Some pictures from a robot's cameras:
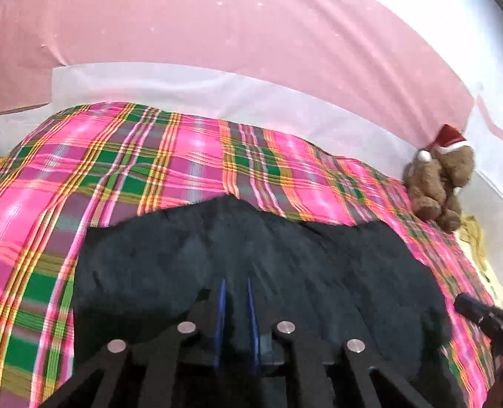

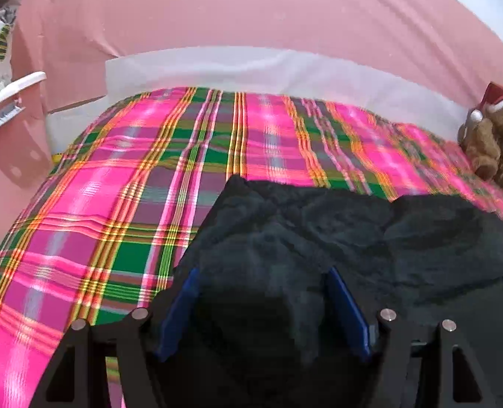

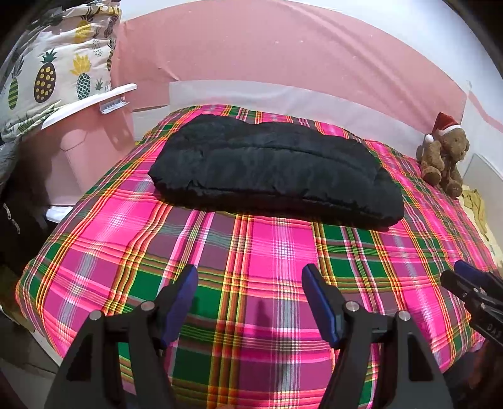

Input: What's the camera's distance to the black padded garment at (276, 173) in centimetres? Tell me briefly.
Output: Its depth is about 28.0 cm.
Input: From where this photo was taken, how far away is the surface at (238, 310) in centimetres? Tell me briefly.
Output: Close to 19.6 cm.
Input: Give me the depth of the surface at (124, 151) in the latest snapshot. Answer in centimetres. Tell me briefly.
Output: Depth: 54.7 cm.
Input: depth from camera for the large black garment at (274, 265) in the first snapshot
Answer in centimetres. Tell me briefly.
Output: Estimated at 19.0 cm.
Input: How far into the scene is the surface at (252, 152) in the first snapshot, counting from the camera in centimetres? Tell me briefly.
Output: Close to 53.5 cm.
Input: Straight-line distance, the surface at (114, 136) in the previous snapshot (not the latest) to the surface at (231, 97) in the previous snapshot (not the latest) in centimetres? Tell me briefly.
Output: Somewhere around 32.5 cm.
